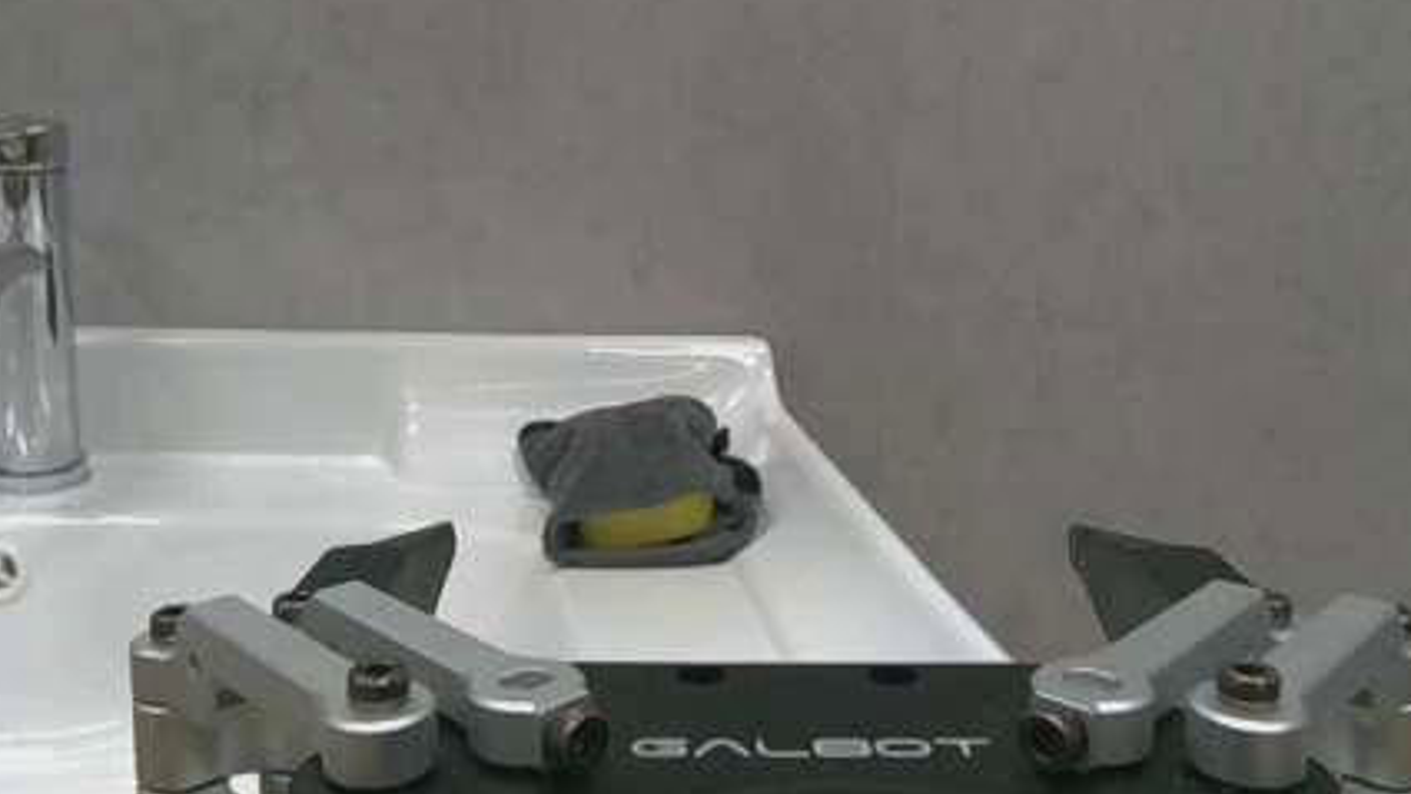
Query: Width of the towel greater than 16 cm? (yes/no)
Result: No
